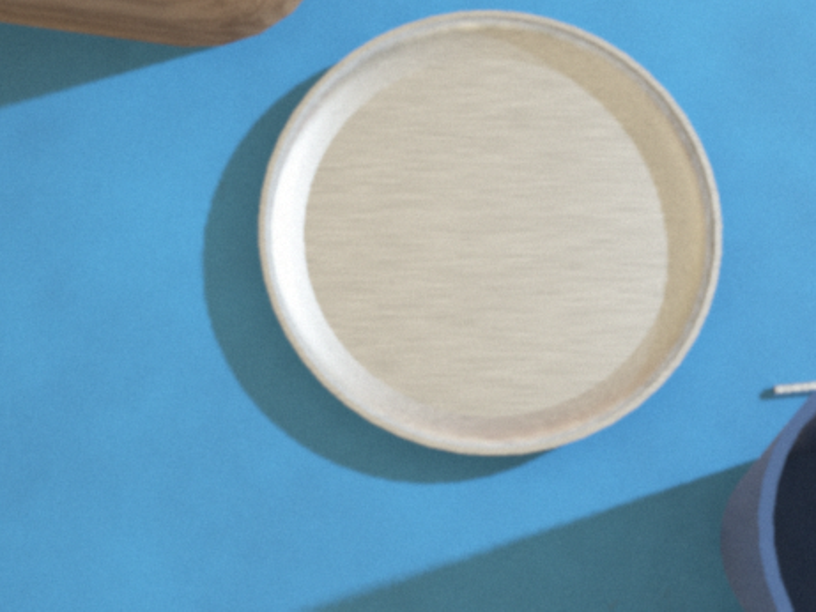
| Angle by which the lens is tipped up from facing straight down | 13° |
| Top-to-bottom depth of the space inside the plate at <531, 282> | 0.008 m |
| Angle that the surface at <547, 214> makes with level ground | 0° |
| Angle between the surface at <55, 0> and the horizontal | 90° |
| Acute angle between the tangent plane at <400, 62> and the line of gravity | 67° |
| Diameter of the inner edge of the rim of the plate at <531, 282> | 0.128 m |
